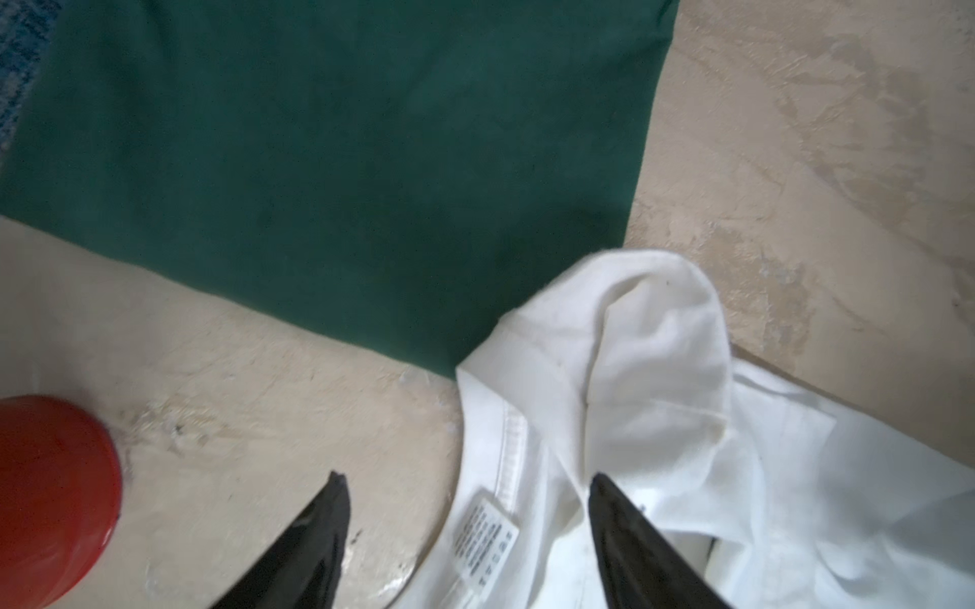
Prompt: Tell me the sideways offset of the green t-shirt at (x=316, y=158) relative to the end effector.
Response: 0.071 metres to the left.

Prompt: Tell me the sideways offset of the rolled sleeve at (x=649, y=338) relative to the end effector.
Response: 0.074 metres to the right.

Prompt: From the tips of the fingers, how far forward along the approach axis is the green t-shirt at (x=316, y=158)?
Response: Roughly 0.113 metres.

